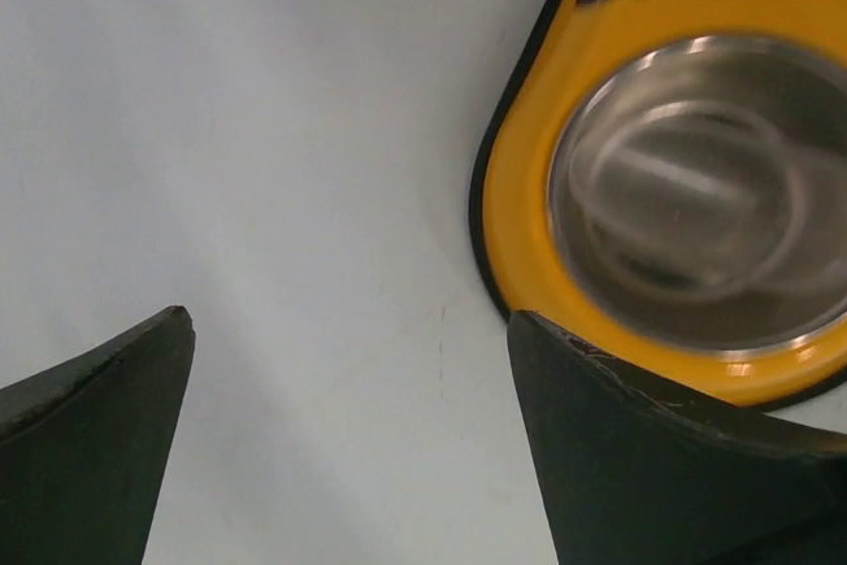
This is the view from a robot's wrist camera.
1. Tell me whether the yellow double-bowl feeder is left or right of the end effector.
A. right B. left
A
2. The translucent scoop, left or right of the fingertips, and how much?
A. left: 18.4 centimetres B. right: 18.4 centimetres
B
